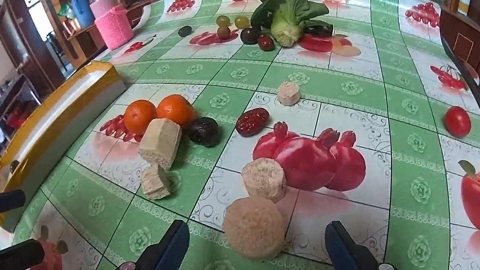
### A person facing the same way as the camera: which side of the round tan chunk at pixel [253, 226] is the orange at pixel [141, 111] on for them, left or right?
left

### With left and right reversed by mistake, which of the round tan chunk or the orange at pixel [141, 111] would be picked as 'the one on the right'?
the orange

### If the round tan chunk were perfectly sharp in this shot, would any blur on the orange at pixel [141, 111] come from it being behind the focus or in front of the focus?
behind the focus

